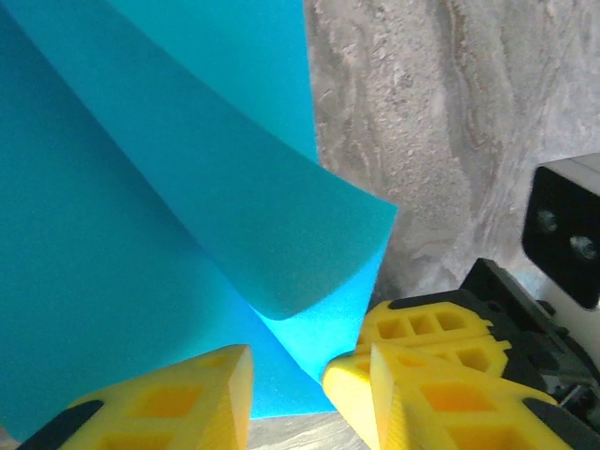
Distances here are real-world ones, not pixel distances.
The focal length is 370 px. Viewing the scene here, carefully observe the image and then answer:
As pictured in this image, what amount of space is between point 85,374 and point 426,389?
7.6cm

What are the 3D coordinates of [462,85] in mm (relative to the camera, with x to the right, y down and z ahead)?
(77, -68, 177)

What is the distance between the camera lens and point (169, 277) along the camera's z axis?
93 mm

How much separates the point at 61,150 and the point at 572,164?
5.97 inches

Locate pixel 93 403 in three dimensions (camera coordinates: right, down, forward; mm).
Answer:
(-36, 31, 63)

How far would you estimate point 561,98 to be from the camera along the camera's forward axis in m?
0.300

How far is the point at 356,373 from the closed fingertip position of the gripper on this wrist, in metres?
0.042

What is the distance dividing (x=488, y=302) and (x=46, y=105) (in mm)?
164

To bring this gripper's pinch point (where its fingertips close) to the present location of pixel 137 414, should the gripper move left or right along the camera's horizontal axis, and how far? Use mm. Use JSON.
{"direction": "left", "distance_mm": 29}

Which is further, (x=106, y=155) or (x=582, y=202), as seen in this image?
(x=582, y=202)

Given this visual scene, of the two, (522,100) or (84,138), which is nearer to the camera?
(84,138)

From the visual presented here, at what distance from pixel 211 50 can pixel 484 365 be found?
5.16 inches

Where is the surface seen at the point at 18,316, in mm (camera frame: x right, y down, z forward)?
(-58, 18, 74)

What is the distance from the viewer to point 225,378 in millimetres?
71

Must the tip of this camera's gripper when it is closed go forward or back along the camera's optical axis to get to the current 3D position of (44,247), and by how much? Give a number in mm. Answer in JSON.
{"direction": "back", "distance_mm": 19}

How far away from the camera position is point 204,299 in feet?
0.334

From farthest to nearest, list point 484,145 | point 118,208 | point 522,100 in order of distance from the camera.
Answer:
point 522,100, point 484,145, point 118,208

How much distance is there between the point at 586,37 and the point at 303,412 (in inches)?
14.34

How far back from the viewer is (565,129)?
33.5 cm

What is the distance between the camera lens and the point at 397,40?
0.135 m

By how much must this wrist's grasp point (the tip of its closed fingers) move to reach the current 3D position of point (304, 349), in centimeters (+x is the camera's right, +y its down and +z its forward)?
(-0.1, 0.7, 3.0)

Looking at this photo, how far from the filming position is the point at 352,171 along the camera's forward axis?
13.6 centimetres

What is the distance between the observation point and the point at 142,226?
86mm

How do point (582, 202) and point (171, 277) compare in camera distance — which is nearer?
point (171, 277)

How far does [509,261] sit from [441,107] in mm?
204

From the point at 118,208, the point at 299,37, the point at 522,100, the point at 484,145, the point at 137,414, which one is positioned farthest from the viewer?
the point at 522,100

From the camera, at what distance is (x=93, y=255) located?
0.081 m
